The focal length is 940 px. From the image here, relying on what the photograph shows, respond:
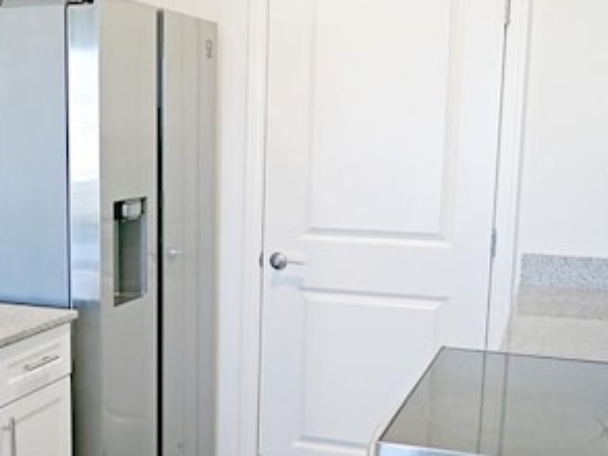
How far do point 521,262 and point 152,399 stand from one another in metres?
1.30

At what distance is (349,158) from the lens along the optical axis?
11.1 ft

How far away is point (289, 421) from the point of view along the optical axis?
3526 mm

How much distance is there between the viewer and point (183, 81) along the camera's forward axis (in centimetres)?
314

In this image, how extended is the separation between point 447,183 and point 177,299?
1001 millimetres

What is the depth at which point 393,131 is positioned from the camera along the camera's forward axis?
335cm

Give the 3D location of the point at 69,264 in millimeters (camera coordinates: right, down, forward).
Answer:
(-668, 102, 2621)

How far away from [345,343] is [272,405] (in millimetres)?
377

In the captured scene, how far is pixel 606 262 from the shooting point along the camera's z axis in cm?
318

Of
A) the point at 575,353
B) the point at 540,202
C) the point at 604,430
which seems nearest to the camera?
the point at 604,430

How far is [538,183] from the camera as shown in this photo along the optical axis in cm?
324

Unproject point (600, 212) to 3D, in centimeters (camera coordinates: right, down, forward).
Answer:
(94, -4, 318)

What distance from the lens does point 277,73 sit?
344cm

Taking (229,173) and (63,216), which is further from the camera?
(229,173)

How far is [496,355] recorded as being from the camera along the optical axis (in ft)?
6.87

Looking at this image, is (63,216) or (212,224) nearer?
(63,216)

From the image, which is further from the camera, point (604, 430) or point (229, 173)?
point (229, 173)

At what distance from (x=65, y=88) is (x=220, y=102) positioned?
977 millimetres

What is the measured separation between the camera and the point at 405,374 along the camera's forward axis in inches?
134

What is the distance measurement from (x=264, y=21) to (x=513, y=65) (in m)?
0.87

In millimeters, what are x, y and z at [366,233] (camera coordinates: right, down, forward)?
(215, 21, 3406)

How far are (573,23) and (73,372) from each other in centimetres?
191

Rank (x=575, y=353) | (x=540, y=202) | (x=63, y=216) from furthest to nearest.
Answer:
(x=540, y=202)
(x=63, y=216)
(x=575, y=353)
